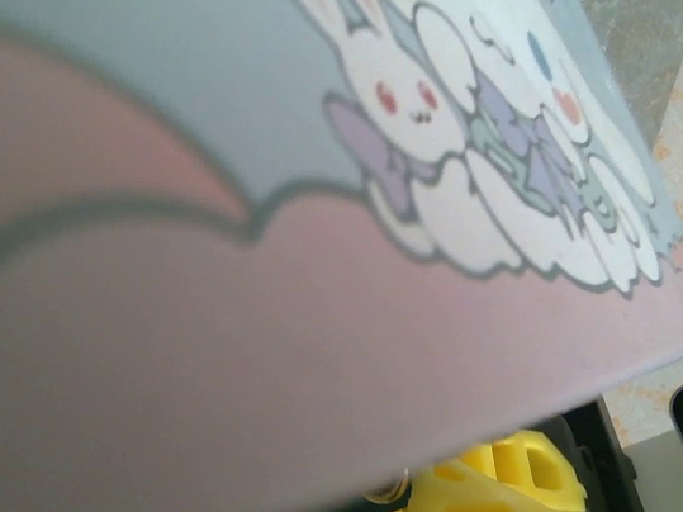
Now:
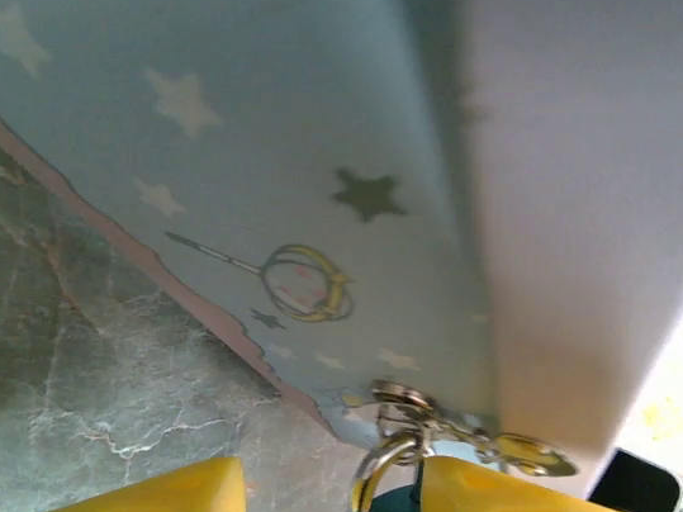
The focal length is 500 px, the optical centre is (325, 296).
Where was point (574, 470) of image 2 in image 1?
moved
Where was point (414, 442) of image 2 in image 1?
moved
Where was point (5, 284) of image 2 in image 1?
out of view
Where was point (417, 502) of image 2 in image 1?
on the gripper
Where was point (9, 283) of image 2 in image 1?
out of view
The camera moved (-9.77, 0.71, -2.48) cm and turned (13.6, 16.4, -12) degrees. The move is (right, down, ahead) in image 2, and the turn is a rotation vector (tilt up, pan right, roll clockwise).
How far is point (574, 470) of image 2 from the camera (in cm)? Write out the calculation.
Match in image 1: it moved, so can't triangulate
Depth by eye ≈ 9.6 cm
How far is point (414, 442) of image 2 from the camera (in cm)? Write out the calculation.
Match in image 1: it moved, so can't triangulate
Depth by eye ≈ 10.3 cm
